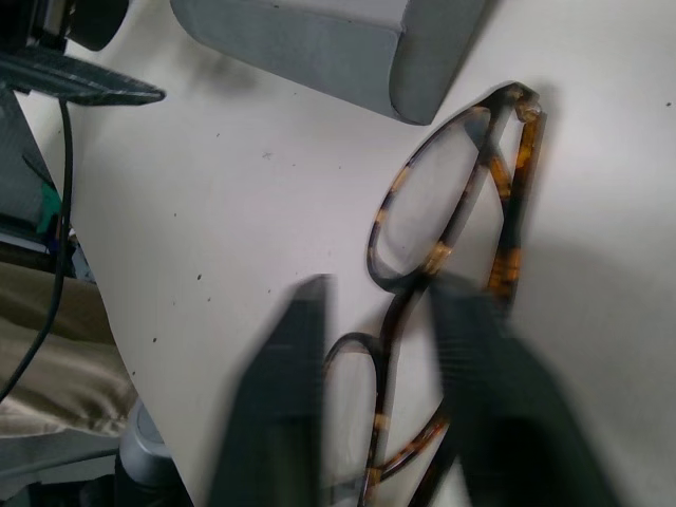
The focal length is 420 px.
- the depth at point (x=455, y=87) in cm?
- about 13.3cm
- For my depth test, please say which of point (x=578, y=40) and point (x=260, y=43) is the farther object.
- point (x=260, y=43)
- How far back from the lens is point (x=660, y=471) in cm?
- about 8.3cm
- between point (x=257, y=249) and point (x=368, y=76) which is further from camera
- point (x=257, y=249)
